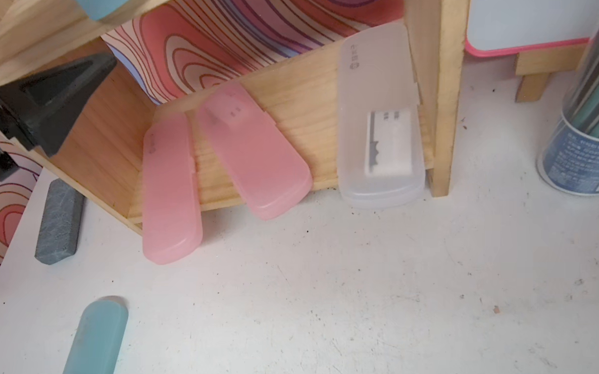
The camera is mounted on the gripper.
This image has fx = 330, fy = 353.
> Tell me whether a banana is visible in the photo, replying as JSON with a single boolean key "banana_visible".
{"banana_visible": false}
> The slanted pink case at pixel (251, 150) is how far from the spot at (99, 258)?
324 millimetres
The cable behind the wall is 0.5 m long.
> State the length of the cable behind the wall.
0.5 m
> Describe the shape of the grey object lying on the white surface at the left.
a rectangular block
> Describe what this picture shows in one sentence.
Two pink cases and a clear one rest on a wooden shelf above a white surface, with a grey block, a light-blue object and a container of sticks nearby.
> Does the camera see the spot at (579, 361) from a shorter distance than the slanted pink case at pixel (251, 150)? (Y/N)
Y
